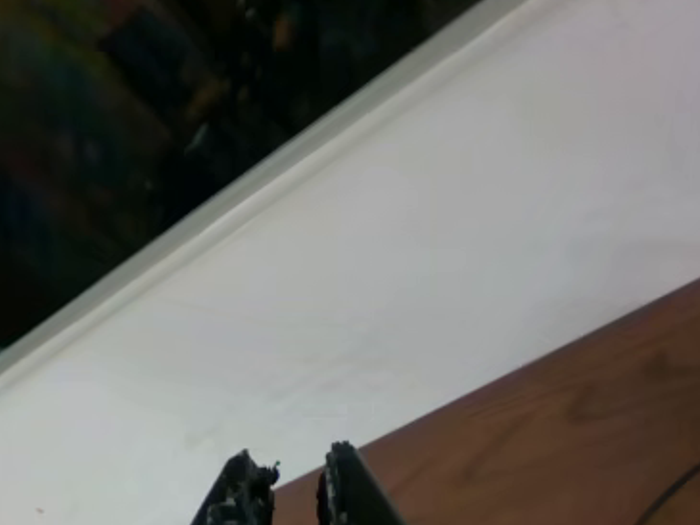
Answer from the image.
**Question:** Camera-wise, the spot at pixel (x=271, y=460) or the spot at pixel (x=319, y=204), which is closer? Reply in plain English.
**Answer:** The spot at pixel (x=319, y=204) is nearer.

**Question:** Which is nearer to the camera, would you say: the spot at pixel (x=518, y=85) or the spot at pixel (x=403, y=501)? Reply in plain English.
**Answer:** That's the spot at pixel (x=518, y=85).

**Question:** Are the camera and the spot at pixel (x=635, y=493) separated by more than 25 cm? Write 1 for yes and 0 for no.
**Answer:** 1

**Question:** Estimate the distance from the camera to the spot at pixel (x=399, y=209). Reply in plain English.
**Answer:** 62.3 cm or so.

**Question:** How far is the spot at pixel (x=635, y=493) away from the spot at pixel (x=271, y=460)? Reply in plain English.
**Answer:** It's about 41.7 cm.

